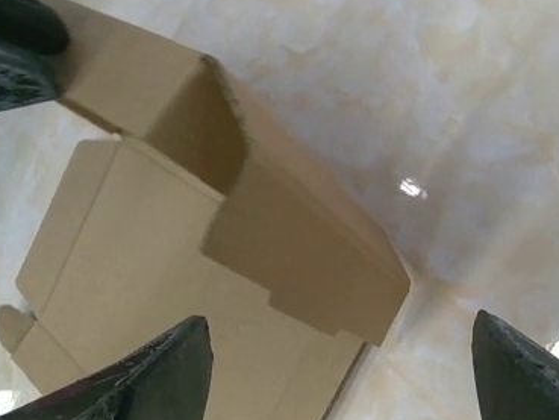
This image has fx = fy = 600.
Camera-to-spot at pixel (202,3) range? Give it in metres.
~0.377 m
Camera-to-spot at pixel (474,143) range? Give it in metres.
~0.251 m
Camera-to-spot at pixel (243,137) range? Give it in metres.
~0.172 m
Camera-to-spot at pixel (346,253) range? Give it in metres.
~0.194 m
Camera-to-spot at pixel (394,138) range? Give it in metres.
~0.275 m
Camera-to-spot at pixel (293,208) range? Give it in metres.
~0.168 m
